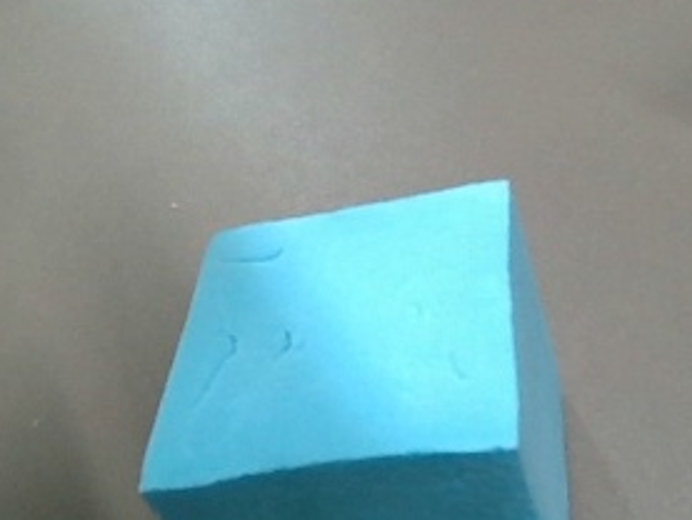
How far does the camera sit from the point at (518, 416)? Answer in inches. Answer in JSON. -> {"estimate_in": 5.4}
Tell me how far into the scene the point at (395, 53) sits, measured from the camera. Answer in inches. Answer in JSON. -> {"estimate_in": 13.8}
The point at (296, 201) is how far from the camera? Answer in inches. Answer in JSON. -> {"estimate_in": 11.9}
Distance of the point at (418, 6) relative to the point at (518, 416)? Answer in inches. Answer in JSON. -> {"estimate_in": 10.4}
Give the depth of the point at (418, 6) relative to the camera. Answer in inches. Answer in JSON. -> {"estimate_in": 14.6}
I need the actual distance from the point at (36, 286) to the point at (593, 38), not the on-screen one. Answer in inches. Answer in JSON. -> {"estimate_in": 7.7}
Work out how far the point at (143, 146) is from the camera's viewpoint. Answer in inches. Answer in JSON. -> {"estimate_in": 14.0}
